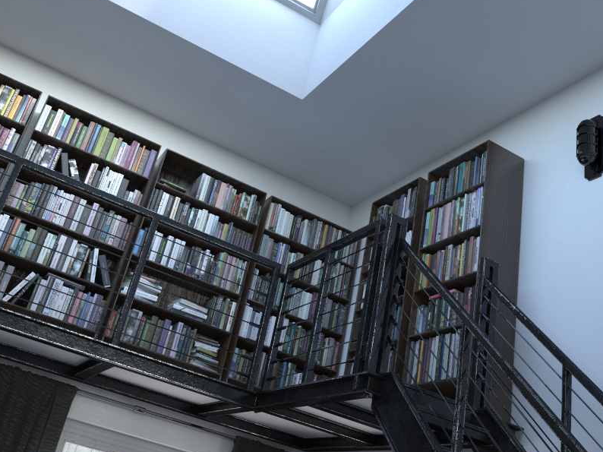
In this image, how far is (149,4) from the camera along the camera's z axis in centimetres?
430

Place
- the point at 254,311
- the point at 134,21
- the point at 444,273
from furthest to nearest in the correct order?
the point at 254,311 > the point at 134,21 > the point at 444,273

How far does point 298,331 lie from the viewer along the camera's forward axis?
16.6ft

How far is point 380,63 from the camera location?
4.21m

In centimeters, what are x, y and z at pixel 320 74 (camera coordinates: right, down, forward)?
(13, -104, 458)

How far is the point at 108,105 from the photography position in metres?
5.09

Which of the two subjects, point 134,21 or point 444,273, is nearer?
point 444,273

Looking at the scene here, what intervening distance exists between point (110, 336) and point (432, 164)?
8.61 ft

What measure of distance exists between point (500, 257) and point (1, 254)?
9.94 feet

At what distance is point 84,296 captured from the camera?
4320mm

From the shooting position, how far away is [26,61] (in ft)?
15.9

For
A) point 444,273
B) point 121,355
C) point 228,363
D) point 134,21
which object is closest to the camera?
point 121,355

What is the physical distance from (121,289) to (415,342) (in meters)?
2.00

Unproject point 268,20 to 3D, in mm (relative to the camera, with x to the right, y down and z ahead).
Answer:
(-236, -1466, 4762)

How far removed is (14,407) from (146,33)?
2511mm

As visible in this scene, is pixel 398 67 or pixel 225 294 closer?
pixel 398 67

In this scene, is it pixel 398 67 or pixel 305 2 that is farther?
pixel 305 2

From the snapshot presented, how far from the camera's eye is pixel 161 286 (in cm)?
487

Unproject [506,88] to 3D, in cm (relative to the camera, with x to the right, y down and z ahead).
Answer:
(127, -85, 421)

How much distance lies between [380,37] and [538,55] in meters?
0.91

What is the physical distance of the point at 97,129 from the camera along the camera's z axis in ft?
15.4

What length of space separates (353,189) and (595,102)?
2.25 metres

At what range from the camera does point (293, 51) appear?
4795 mm
